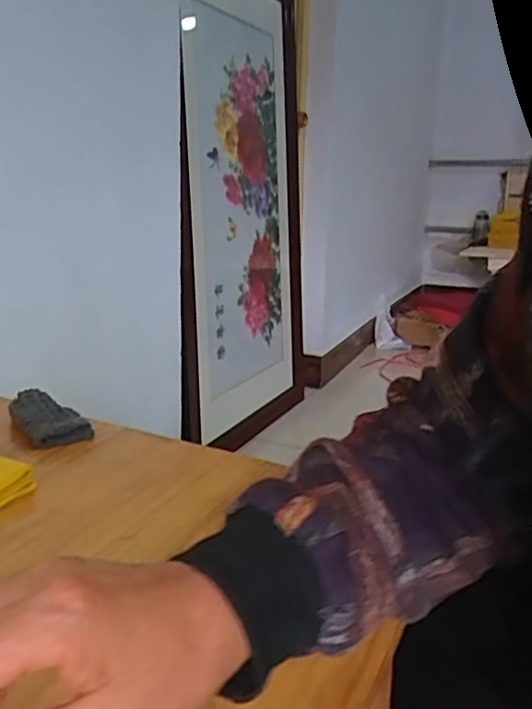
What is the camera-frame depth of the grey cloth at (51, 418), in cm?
70.4
